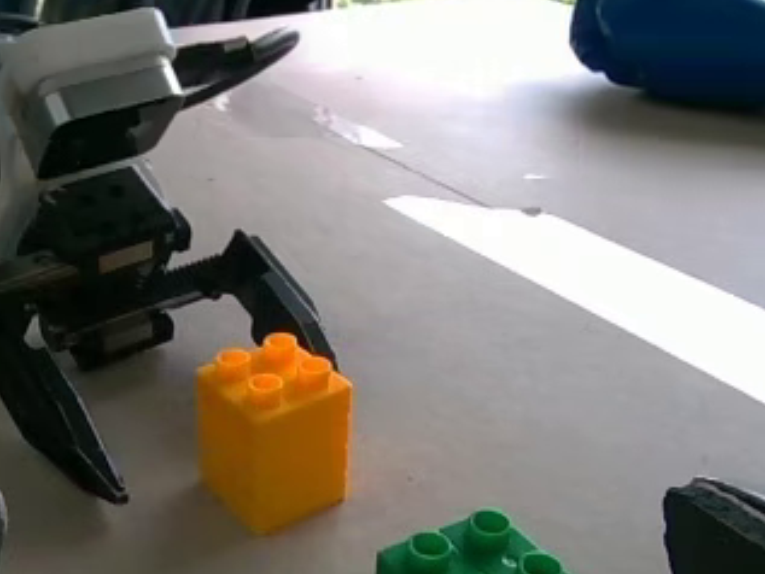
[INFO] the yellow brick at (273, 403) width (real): 1.7in
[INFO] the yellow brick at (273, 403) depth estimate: 9.7in
